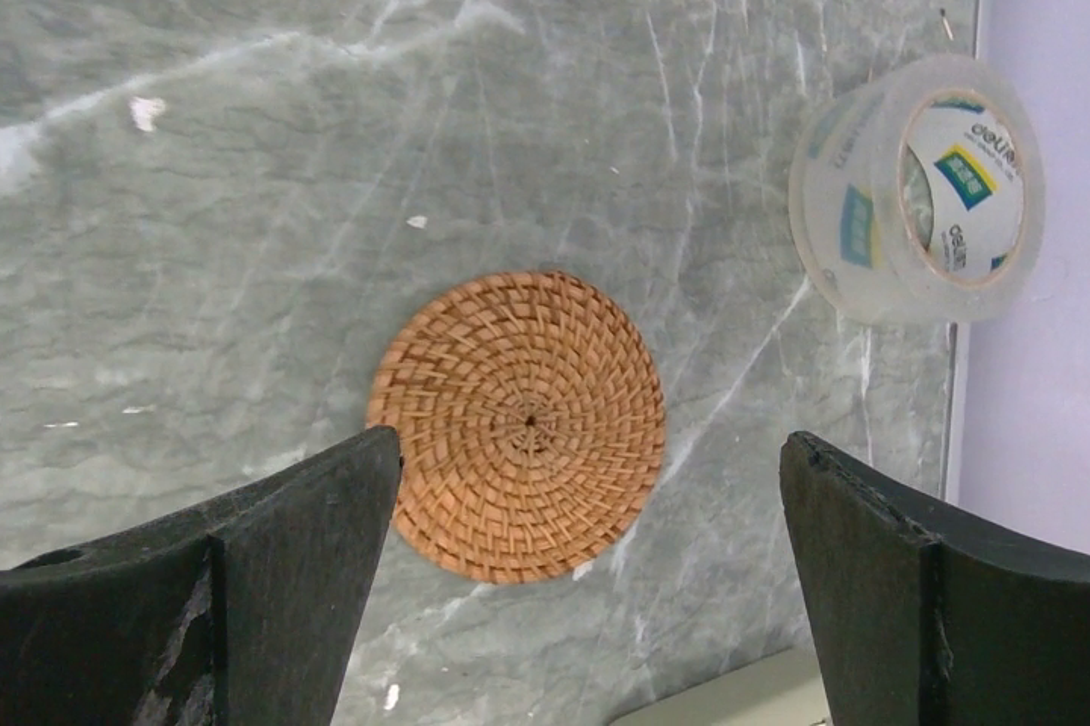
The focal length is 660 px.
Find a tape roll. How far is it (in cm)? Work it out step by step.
Location: (884, 204)
Edges: (914, 63), (918, 321)
Apparent span = sqrt((918 - 914)^2 + (321 - 63)^2) = 258 px
Actual span: about 10.1 cm
Distance = focal length * actual span / apparent span = 660 * 10.1 / 258 = 25.8 cm
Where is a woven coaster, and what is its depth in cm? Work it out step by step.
Location: (515, 392)
Edges: (480, 278), (558, 575)
Apparent span = sqrt((558 - 480)^2 + (575 - 278)^2) = 307 px
Actual span: about 10.6 cm
Distance = focal length * actual span / apparent span = 660 * 10.6 / 307 = 22.8 cm
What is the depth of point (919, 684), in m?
0.081
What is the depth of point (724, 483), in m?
0.269
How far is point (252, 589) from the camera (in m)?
0.090
